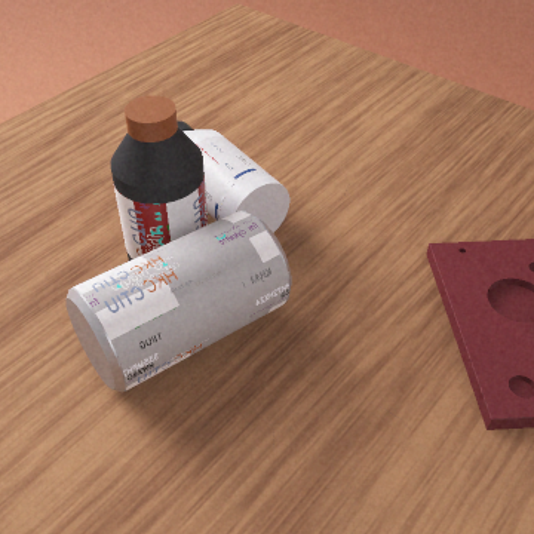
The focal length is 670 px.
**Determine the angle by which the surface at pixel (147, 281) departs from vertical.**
About 81 deg

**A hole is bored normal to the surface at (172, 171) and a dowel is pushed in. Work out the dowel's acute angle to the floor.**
About 34 deg

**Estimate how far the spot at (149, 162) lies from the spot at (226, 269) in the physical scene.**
About 79 mm

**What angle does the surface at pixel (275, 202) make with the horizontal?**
About 90 deg

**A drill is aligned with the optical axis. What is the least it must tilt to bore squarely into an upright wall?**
About 45 deg

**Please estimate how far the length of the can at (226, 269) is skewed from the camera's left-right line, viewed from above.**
About 36 deg

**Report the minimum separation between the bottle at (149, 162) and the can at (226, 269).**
About 6 mm

